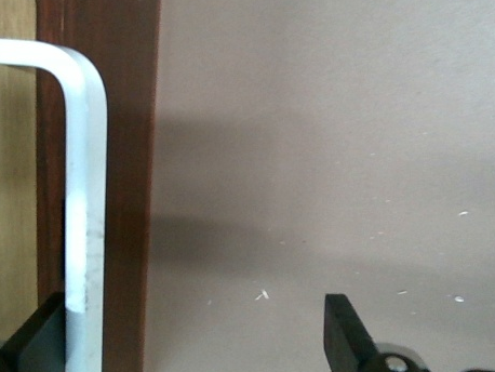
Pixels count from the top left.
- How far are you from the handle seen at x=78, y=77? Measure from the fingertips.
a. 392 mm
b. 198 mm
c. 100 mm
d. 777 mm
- c
